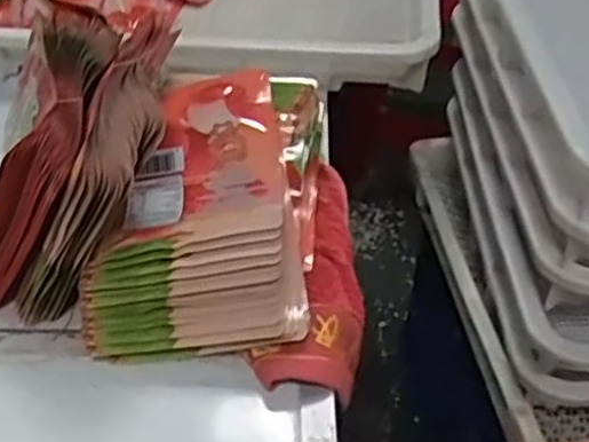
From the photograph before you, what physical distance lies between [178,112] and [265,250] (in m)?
0.188

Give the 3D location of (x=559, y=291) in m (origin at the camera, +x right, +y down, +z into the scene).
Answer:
(0.233, 0.062, 0.687)

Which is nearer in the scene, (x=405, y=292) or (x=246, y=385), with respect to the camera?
(x=246, y=385)

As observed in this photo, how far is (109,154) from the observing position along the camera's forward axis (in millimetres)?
527

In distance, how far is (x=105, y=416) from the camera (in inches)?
21.13

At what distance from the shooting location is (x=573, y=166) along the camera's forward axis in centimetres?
62.7

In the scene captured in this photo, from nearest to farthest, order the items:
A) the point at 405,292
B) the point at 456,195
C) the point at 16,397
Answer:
the point at 16,397 → the point at 456,195 → the point at 405,292

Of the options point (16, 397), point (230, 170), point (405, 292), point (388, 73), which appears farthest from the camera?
point (405, 292)

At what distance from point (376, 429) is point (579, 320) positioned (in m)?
0.581

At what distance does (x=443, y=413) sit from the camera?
3.530ft

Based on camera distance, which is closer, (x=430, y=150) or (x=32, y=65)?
(x=32, y=65)

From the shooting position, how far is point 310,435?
1.733 feet

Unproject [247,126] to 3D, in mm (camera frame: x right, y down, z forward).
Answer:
(-41, -83, 652)

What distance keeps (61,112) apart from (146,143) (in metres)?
0.096

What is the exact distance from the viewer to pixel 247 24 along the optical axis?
3.365 ft

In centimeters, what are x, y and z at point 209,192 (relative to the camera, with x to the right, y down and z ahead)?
(-7.2, -2.4, 63.0)

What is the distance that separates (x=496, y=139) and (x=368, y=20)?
312 millimetres

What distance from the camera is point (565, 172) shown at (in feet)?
2.116

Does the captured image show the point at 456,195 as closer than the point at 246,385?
No

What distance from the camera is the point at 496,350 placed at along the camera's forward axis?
0.814 metres

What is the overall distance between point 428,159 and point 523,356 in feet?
1.254

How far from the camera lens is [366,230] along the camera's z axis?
160.4cm

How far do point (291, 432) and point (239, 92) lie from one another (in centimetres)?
30.3
